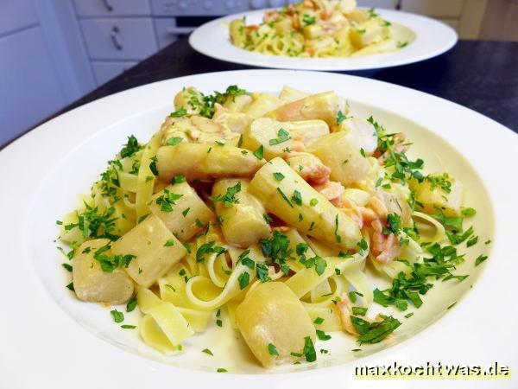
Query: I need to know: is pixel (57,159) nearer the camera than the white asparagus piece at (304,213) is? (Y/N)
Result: N
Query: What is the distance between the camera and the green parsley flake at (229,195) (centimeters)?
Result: 26.1cm
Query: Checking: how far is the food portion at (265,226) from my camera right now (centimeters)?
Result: 26.2cm
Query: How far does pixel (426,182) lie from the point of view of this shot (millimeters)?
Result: 308mm
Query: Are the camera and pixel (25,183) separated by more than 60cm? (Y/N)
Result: N
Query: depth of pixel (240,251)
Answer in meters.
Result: 0.269m
